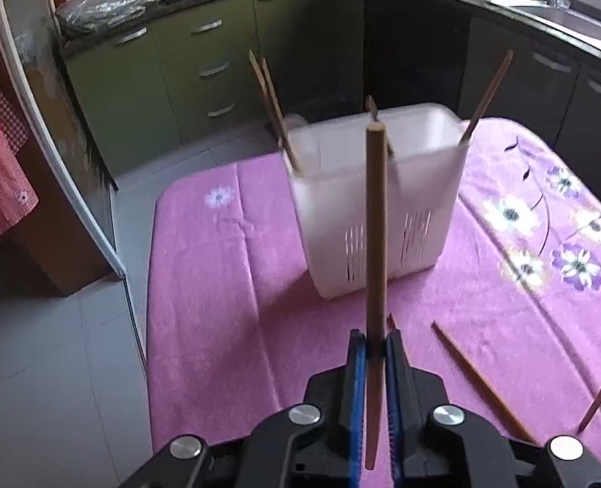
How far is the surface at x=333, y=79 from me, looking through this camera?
193.6 cm.
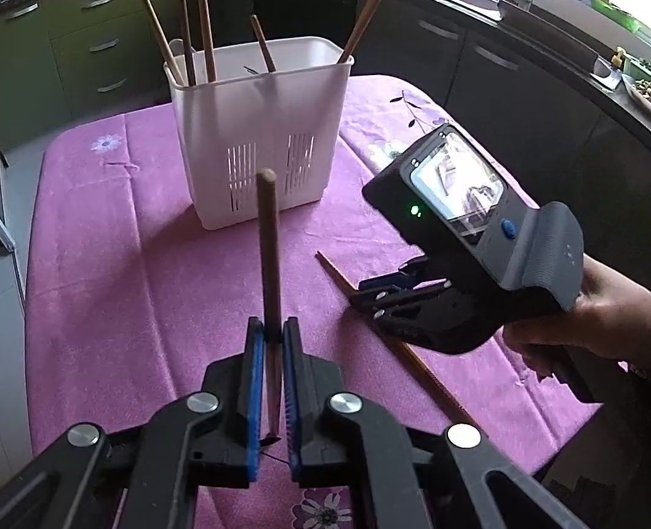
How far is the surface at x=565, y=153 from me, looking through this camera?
79.5 cm.
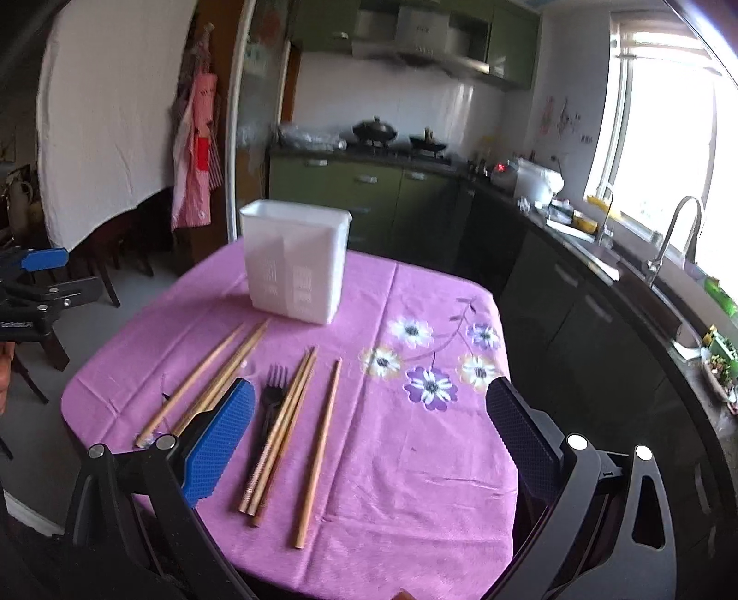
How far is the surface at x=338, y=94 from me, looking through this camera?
182.2 cm.
